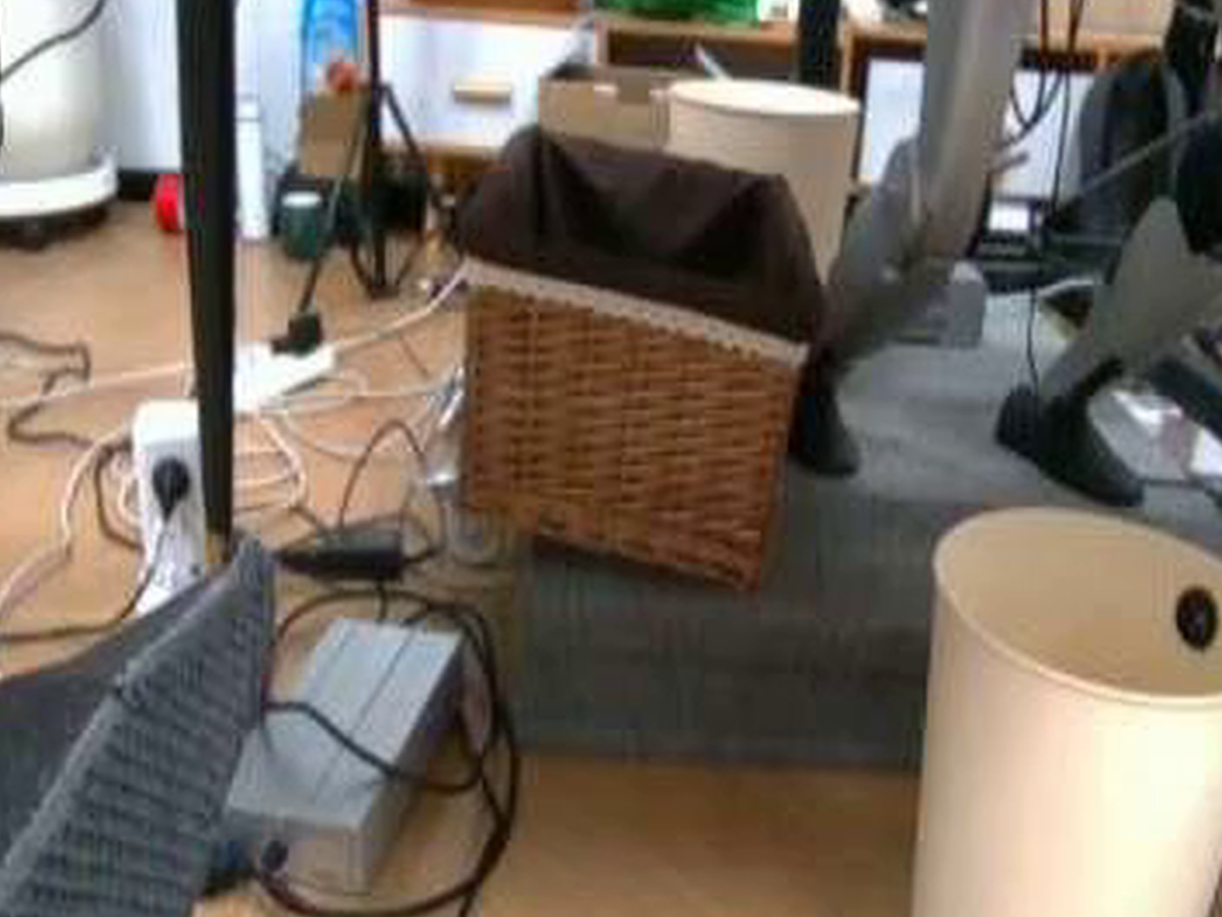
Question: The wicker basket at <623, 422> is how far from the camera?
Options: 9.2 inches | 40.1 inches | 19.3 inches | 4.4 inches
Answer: 40.1 inches

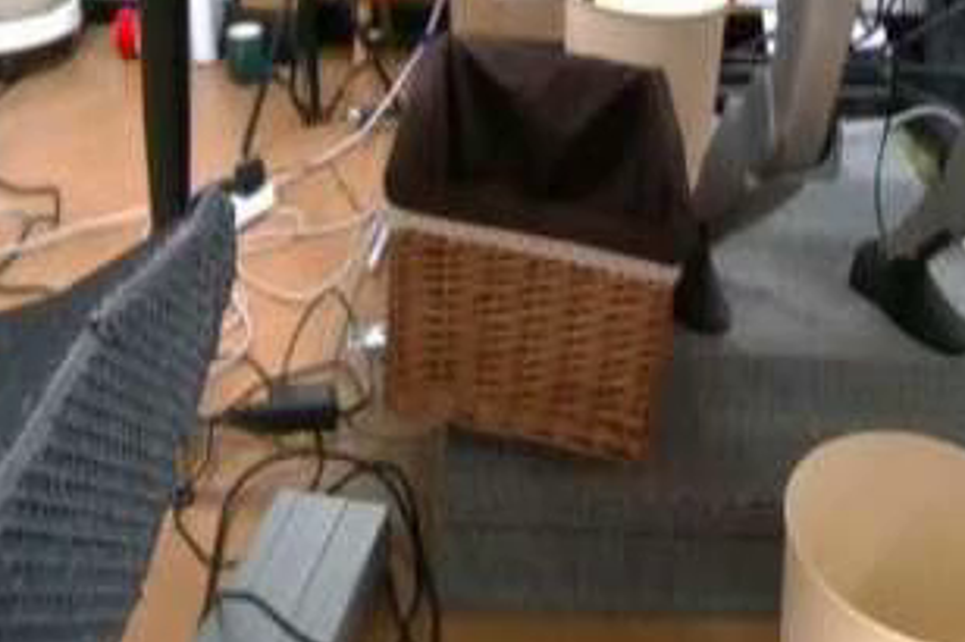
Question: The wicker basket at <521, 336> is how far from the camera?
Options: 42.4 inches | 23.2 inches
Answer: 42.4 inches

